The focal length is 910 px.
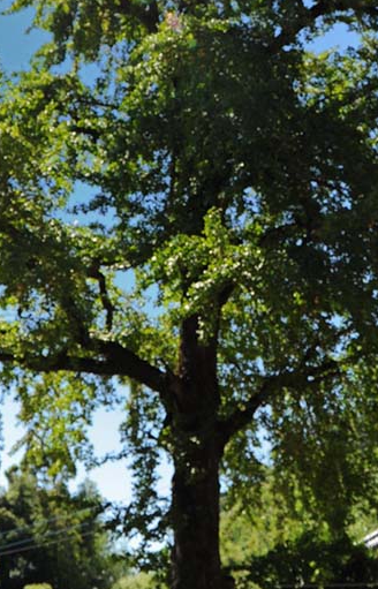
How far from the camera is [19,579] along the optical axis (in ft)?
149

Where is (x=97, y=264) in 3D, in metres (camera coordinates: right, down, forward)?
(-1.54, -0.53, 15.68)

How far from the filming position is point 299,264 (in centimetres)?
1260

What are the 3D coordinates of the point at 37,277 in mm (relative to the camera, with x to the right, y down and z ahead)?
(-2094, -268, 12975)

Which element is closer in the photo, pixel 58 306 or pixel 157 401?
pixel 58 306

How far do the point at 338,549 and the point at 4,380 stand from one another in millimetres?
11381

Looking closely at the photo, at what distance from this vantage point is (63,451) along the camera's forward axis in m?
18.5

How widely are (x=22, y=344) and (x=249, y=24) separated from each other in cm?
616

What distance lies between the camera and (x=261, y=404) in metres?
15.9

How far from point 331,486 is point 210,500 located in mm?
2329

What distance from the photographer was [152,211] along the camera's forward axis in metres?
15.6

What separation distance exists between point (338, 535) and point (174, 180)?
867 cm

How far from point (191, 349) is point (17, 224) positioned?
14.2ft

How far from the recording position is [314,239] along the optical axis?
13.3 metres

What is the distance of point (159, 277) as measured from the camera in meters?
14.0

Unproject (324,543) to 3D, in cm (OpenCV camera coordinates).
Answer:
(347, 622, 2432)

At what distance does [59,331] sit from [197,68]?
14.6 ft

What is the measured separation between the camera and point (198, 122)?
13.8 metres

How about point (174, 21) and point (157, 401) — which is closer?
point (174, 21)

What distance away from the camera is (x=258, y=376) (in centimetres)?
1571
